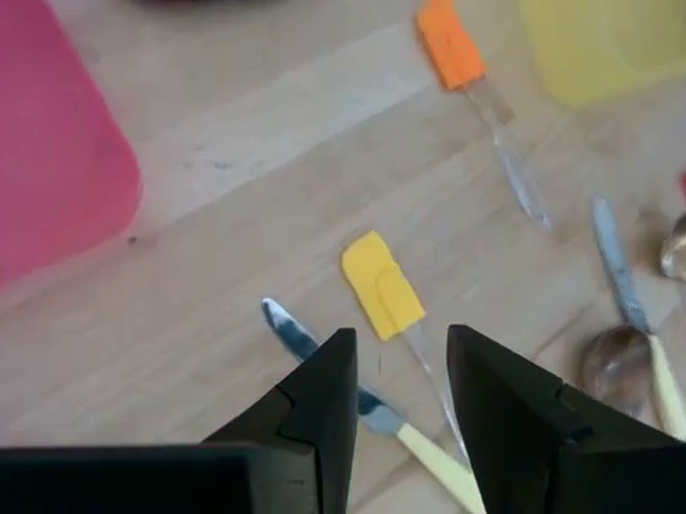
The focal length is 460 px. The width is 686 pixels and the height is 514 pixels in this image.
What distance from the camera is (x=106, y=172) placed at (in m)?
0.238

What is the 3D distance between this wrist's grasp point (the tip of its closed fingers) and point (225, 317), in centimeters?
15.6

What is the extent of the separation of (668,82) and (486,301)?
0.252 meters

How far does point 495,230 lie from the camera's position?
0.303 meters

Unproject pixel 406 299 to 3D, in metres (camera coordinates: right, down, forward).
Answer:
(0.038, 0.025, 0.272)

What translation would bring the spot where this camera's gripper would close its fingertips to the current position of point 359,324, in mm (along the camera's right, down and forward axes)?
(-3, 19, 158)

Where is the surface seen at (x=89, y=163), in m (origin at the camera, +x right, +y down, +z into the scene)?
(-0.128, -0.047, 0.236)

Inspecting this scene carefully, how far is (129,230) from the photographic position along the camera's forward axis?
0.237m

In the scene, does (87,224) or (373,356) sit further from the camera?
(373,356)

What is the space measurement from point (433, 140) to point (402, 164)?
2.9 cm

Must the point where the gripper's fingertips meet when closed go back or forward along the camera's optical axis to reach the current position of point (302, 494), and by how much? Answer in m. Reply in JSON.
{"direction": "back", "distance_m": 0.058}

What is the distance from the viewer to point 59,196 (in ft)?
0.754

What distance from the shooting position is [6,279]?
21.8cm

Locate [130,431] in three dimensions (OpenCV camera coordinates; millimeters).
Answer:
(-103, 85, 225)

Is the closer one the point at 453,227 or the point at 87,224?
the point at 87,224

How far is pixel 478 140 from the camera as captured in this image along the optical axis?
30.7cm

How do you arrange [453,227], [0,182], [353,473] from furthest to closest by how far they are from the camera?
[453,227], [353,473], [0,182]

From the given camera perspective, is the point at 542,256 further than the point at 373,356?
Yes

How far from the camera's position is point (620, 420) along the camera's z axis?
6.1 centimetres

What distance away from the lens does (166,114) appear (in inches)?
9.85

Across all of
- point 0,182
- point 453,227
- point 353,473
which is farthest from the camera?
point 453,227

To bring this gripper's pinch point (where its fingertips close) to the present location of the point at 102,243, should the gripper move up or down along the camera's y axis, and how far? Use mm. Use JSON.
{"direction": "up", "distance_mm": 27}

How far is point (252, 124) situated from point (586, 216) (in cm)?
23.9

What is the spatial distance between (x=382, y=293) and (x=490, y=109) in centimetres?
15.1

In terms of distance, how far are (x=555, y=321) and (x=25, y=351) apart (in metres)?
0.305

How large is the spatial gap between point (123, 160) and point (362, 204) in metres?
0.131

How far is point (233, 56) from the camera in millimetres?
265
